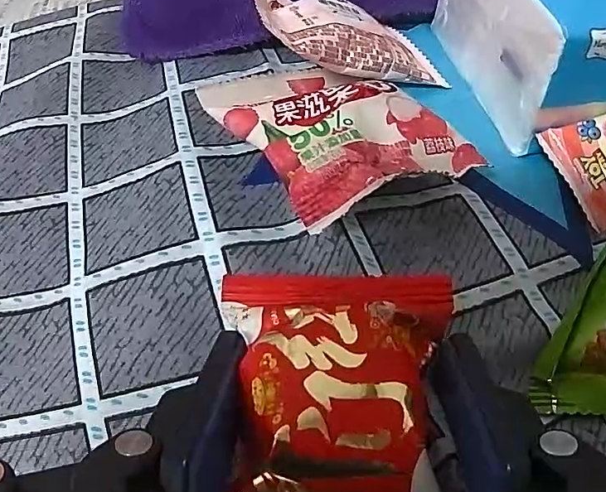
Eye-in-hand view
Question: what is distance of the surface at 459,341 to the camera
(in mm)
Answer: 103 millimeters

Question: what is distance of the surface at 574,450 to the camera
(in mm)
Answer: 69 millimeters

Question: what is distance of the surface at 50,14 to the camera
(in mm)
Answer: 227 millimeters

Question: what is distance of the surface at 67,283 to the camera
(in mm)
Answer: 142 millimeters

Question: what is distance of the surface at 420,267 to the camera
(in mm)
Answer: 139 millimeters

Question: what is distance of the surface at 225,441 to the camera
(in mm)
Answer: 89 millimeters

